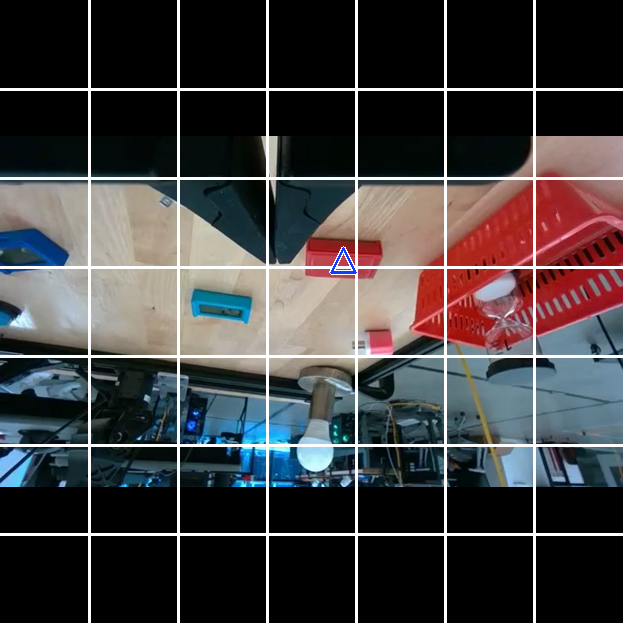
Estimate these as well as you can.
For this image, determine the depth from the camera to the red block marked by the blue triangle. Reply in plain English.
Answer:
From the viewpoint of this photo, the red block marked by the blue triangle is 25.5 cm away.
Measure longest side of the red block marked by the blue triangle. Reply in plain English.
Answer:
A ruler laid along the red block marked by the blue triangle would read about 6.0 cm.
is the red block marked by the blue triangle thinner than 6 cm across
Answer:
yep
